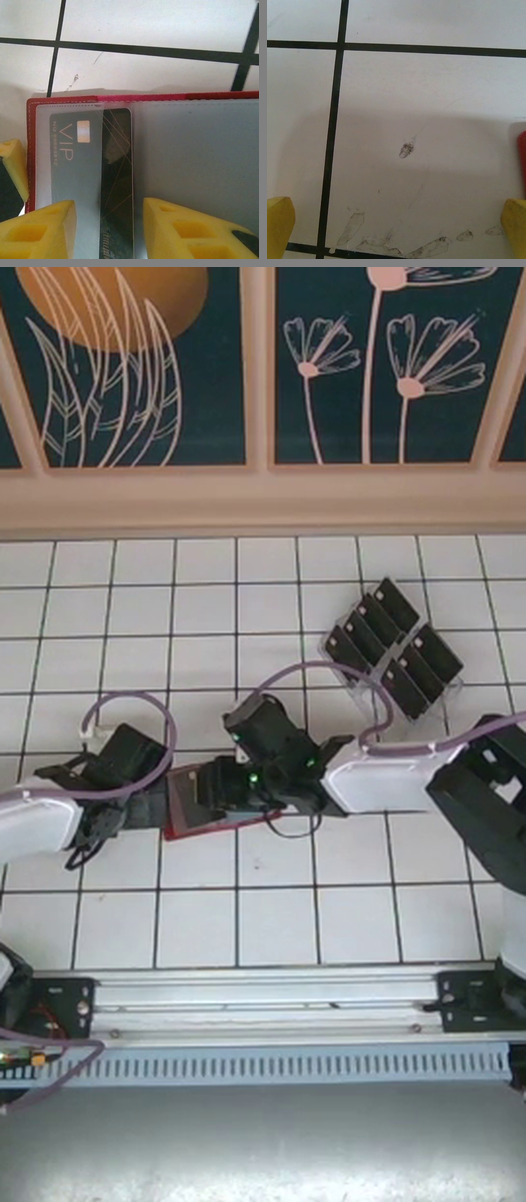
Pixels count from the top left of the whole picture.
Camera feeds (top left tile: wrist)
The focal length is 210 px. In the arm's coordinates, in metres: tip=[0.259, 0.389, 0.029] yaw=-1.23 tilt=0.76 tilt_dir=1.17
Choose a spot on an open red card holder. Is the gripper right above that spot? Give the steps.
Open red card holder: at (173, 96)
Going straight down, the gripper lands at: (120, 204)
Gap right in the image ≈ 0.026 m
Gap up in the image ≈ 0.049 m
Image right, in the arm's axes = (cos(yaw), sin(yaw)) = (cos(-1.23), sin(-1.23)) = (0.334, -0.942)
Image up, in the arm's axes = (-sin(yaw), cos(yaw)) = (0.942, 0.334)
Move = gap right * image right + gap up * image up = 0.026 * (0.334, -0.942) + 0.049 * (0.942, 0.334) = (0.055, -0.008) m
Target = tip + move = (0.259, 0.389) + (0.055, -0.008) = (0.314, 0.381) m
Distance to move = sqrt(0.055^2 + (-0.008)^2) = 0.056 m
Lined up (within 0.02 m)? 0.056 >= 0.02, so no
